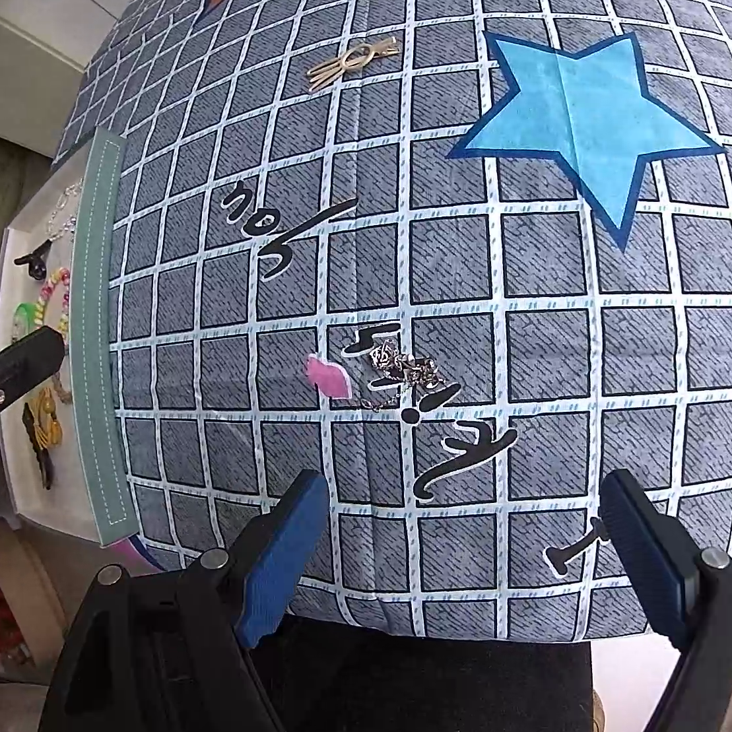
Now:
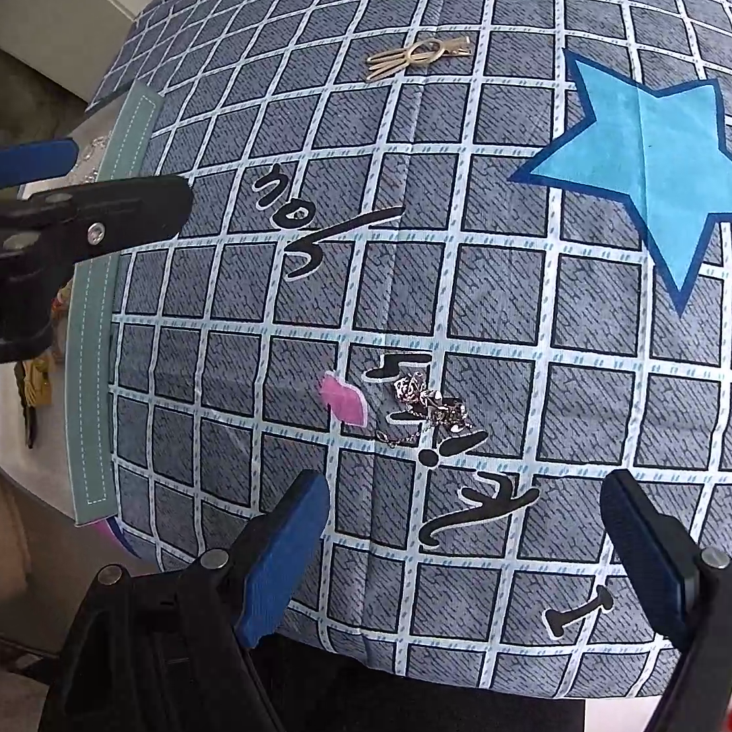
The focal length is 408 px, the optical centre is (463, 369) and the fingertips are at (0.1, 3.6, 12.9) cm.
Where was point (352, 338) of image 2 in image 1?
[328, 321]
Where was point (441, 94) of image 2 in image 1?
[377, 93]
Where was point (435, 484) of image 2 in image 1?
[420, 439]
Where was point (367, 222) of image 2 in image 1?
[327, 217]
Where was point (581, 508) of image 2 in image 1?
[559, 442]
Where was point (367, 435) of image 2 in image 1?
[353, 406]
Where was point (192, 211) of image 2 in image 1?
[170, 236]
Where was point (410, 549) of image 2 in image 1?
[407, 506]
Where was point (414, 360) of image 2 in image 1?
[385, 330]
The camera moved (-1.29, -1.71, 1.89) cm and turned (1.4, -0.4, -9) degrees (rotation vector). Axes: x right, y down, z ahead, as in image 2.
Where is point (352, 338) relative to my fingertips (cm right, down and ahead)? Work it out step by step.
In image 1: (328, 321)
Lens distortion: too large to triangulate
Depth by eye ≈ 19.5 cm
Right of the camera = (x - centre x) × depth / focal length = (352 - 463) × 19.5 / 408 = -5.3 cm
Down from the camera = (y - centre y) × depth / focal length = (338 - 369) × 19.5 / 408 = -1.5 cm
Offset = (right, down, depth) - fingertips = (-5.3, -1.5, 19.5) - (0.1, 3.6, 12.9) = (-5.4, -5.1, 6.6) cm
Is that point where the fingertips would close? no
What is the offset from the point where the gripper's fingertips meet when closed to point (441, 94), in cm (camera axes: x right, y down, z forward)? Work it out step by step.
In image 1: (377, 93)
Lens distortion: too large to triangulate
Depth by eye ≈ 19.5 cm
Right of the camera ≈ -1.2 cm
Down from the camera ≈ -15.7 cm
Offset = (right, down, depth) - fingertips = (-1.2, -15.7, 19.5) - (0.1, 3.6, 12.9) = (-1.3, -19.3, 6.6) cm
Is that point where the fingertips would close? no
